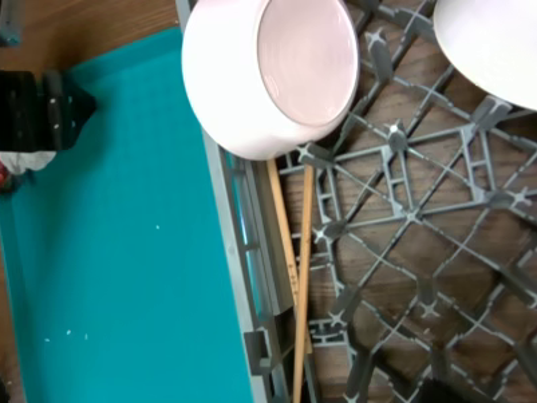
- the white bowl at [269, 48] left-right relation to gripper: Right
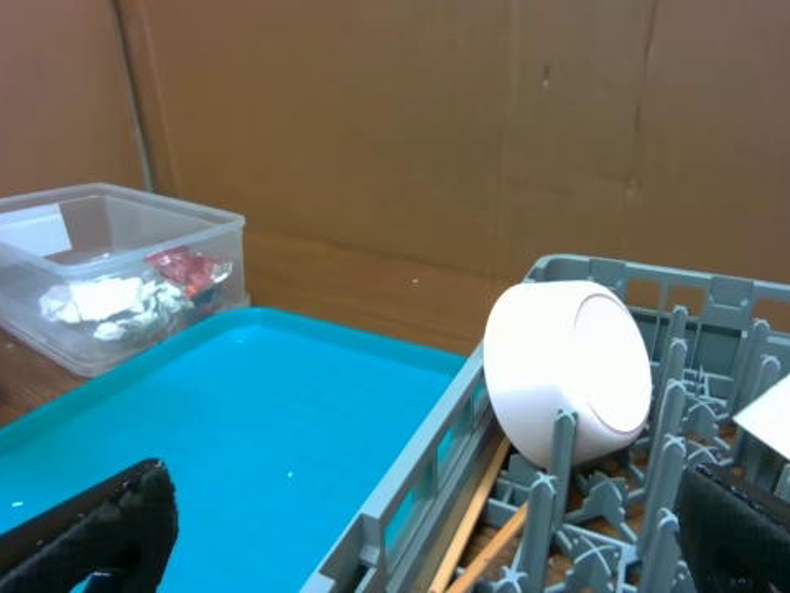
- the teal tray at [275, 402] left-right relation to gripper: Left
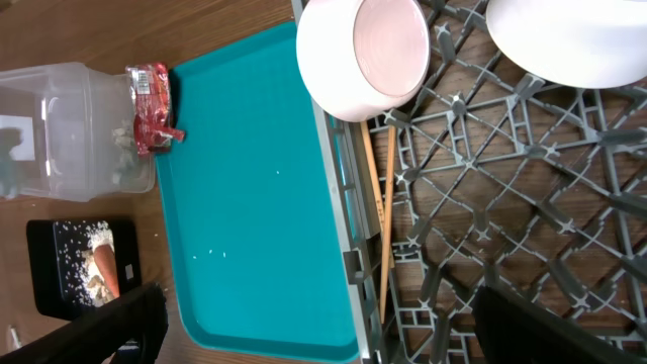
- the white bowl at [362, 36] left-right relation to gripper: Right
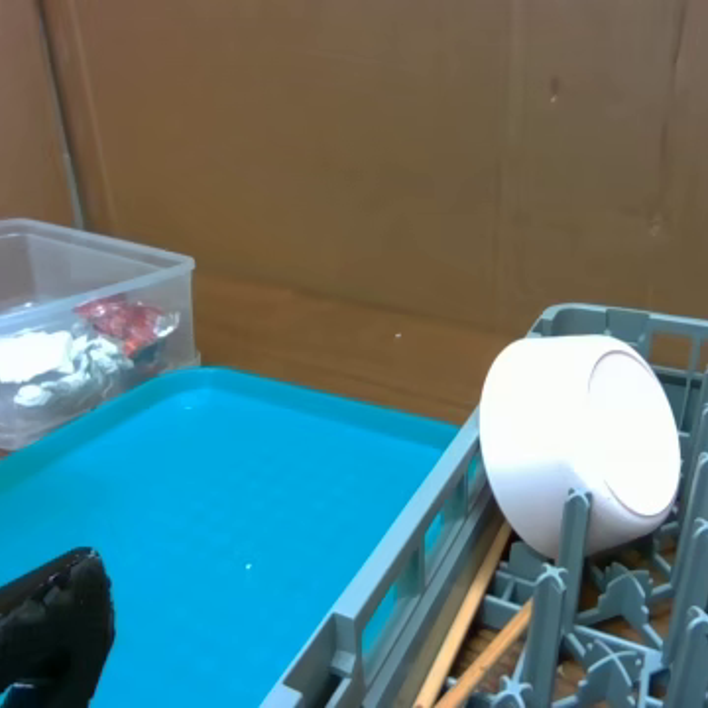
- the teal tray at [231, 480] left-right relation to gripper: Left
